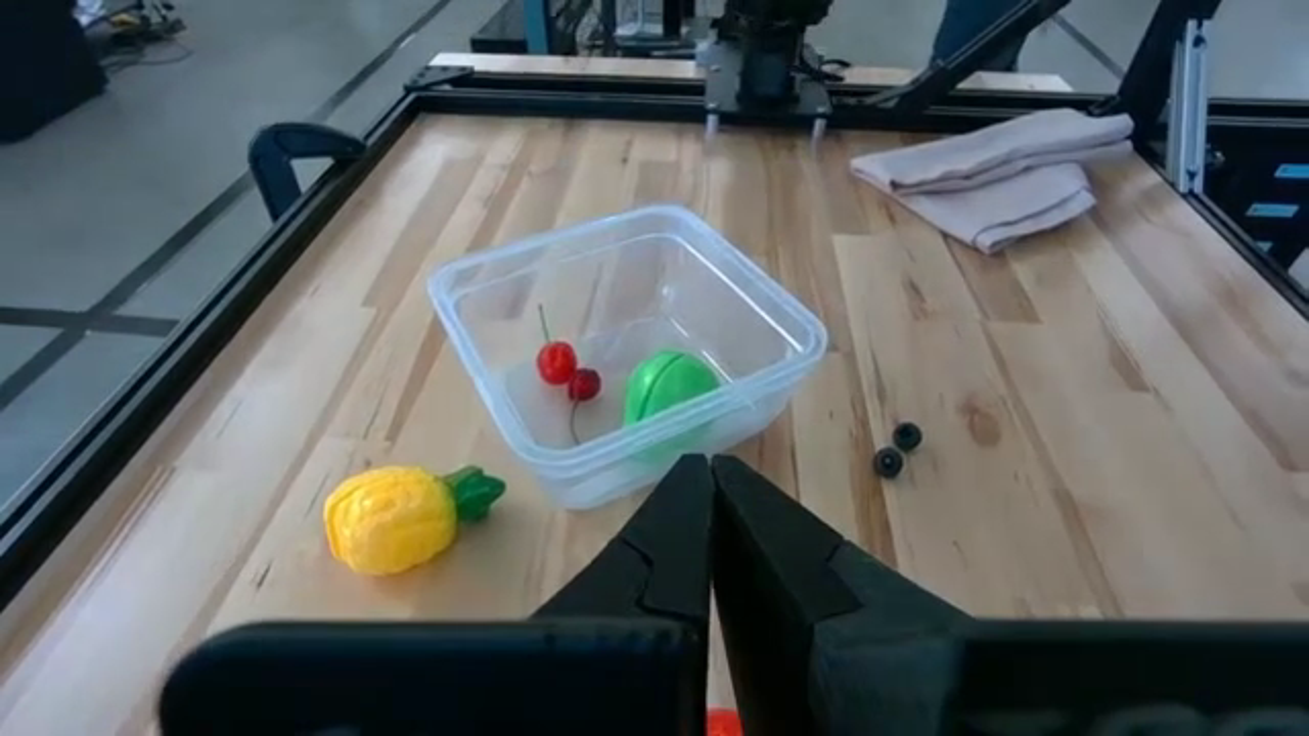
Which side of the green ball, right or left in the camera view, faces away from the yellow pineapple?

right

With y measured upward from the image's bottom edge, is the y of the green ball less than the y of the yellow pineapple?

no

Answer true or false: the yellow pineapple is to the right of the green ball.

false

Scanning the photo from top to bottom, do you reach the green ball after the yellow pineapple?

no

